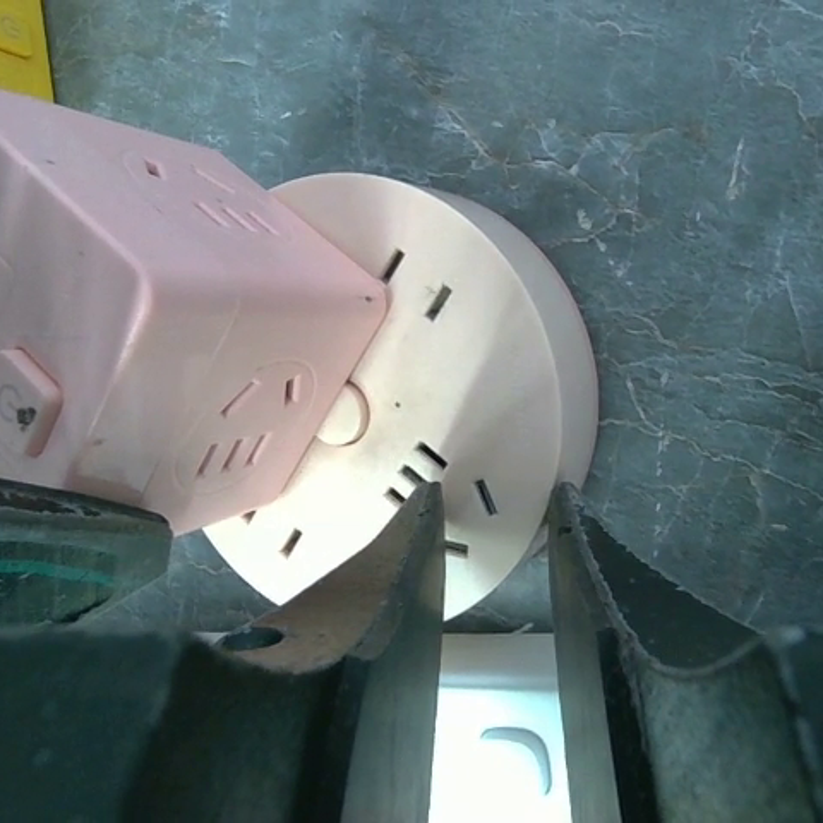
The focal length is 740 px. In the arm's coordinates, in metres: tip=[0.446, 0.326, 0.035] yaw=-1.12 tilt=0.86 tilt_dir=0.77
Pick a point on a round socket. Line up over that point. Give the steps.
Round socket: pixel (487, 360)
Going straight down, the gripper lands at: (499, 497)
Error right in the image ~ -0.001 m
Error up in the image ~ 0.027 m
Image right, in the arm's axes = (cos(yaw), sin(yaw)) = (cos(-1.12), sin(-1.12)) = (0.436, -0.900)
Image up, in the arm's axes = (-sin(yaw), cos(yaw)) = (0.900, 0.436)
Move = error right * image right + error up * image up = -0.001 * (0.436, -0.900) + 0.027 * (0.900, 0.436) = (0.024, 0.013) m
New position = tip + move = (0.446, 0.326) + (0.024, 0.013) = (0.470, 0.339) m
Distance to move = sqrt(0.024**2 + 0.013**2) = 0.027 m
Lined up before moving (within 0.02 m)? 0.027 >= 0.02, so no
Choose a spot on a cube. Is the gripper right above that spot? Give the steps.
Cube: pixel (93, 326)
Going straight down, the gripper lands at: (499, 497)
Error right in the image ~ -0.037 m
Error up in the image ~ 0.032 m
Image right, in the arm's axes = (cos(yaw), sin(yaw)) = (cos(-1.12), sin(-1.12)) = (0.436, -0.900)
Image up, in the arm's axes = (-sin(yaw), cos(yaw)) = (0.900, 0.436)
Move = error right * image right + error up * image up = -0.037 * (0.436, -0.900) + 0.032 * (0.900, 0.436) = (0.013, 0.047) m
New position = tip + move = (0.446, 0.326) + (0.013, 0.047) = (0.459, 0.373) m
Distance to move = sqrt(0.013**2 + 0.047**2) = 0.049 m
Lined up (within 0.02 m)? 0.049 >= 0.02, so no
